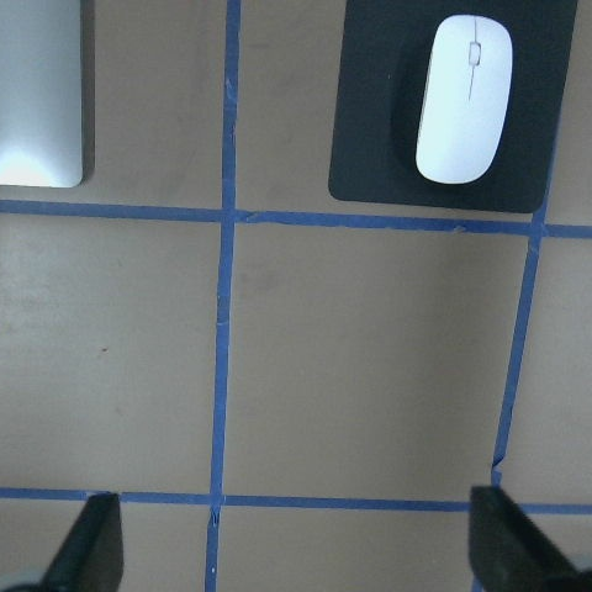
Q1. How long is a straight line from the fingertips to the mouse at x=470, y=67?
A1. My estimate: 34.5 centimeters.

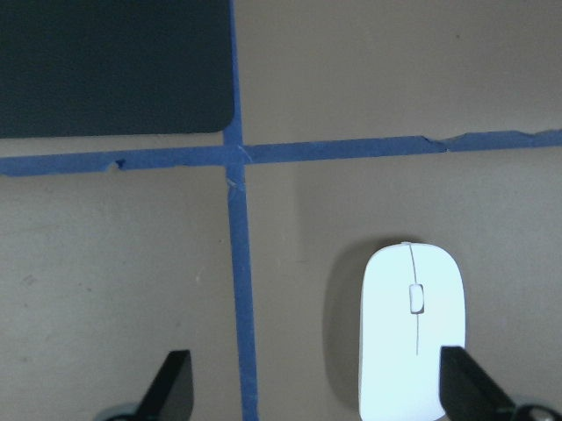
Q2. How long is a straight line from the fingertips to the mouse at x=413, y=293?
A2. My estimate: 7.8 centimeters.

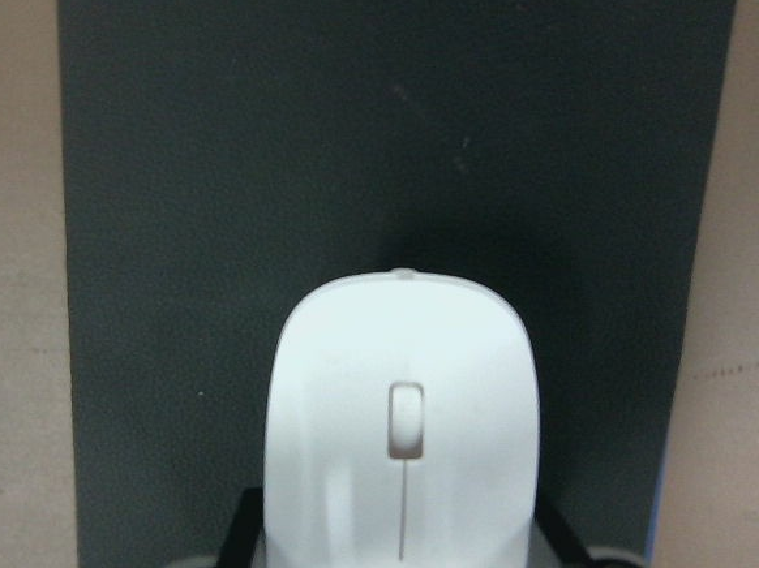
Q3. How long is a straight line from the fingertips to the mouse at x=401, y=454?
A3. My estimate: 4.2 centimeters.

